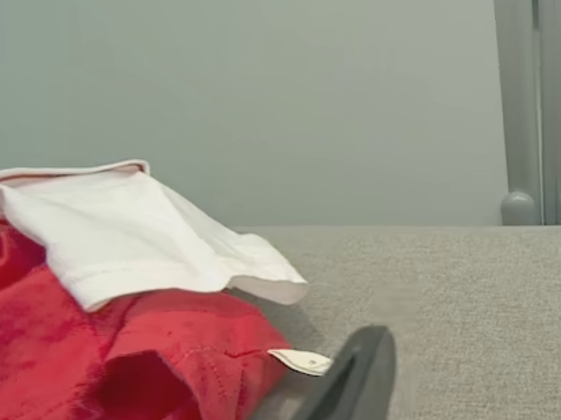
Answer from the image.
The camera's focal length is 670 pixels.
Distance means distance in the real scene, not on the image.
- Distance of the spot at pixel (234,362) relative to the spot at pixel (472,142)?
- Roughly 40.6 cm.
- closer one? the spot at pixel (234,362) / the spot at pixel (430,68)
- The closer one is the spot at pixel (234,362).
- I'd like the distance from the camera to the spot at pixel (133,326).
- Maybe 27.0 cm.
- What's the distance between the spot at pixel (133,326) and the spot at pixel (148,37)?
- About 44.6 cm, straight-line.
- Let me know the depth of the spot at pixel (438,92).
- Around 59.3 cm.
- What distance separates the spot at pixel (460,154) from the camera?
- Close to 62.1 cm.
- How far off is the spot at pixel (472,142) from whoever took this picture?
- Its depth is about 61.0 cm.
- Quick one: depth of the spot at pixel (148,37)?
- I'd say 66.8 cm.
